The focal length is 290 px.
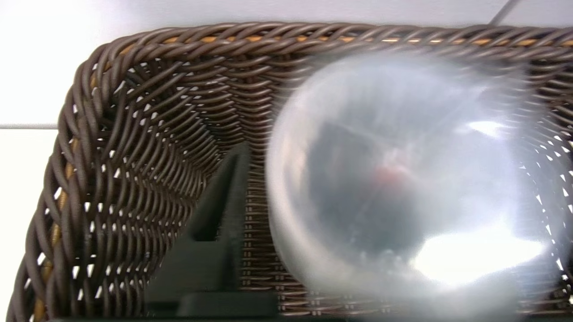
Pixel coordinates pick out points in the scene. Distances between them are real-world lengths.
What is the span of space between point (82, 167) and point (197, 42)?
0.07 metres

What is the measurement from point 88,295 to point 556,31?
0.23 meters

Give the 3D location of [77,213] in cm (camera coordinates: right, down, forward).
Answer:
(-7.5, 1.8, 10.2)

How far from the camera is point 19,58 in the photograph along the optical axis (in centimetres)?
15.7

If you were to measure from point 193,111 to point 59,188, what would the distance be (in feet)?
0.24

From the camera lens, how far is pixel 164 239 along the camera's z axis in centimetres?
15.2

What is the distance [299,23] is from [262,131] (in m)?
0.07

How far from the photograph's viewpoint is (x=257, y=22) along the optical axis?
13.1 cm

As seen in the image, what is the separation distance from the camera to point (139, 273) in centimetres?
13.1

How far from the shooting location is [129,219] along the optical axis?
12.7 centimetres

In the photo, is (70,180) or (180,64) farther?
(180,64)

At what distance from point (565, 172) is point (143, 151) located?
0.830 ft

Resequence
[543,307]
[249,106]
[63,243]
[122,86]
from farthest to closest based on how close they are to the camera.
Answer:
[543,307] > [249,106] > [122,86] > [63,243]

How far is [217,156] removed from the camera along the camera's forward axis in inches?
7.93

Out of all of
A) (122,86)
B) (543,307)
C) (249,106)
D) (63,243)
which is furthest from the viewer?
(543,307)

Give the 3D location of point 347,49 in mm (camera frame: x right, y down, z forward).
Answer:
(28, -51, 129)

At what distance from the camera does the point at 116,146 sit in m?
0.12

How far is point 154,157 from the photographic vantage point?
14.7cm

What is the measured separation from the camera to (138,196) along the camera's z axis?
5.32 inches

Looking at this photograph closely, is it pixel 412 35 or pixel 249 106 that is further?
pixel 249 106

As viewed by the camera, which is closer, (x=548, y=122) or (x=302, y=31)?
(x=302, y=31)

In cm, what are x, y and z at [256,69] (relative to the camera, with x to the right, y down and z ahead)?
(-1.4, -4.5, 13.8)
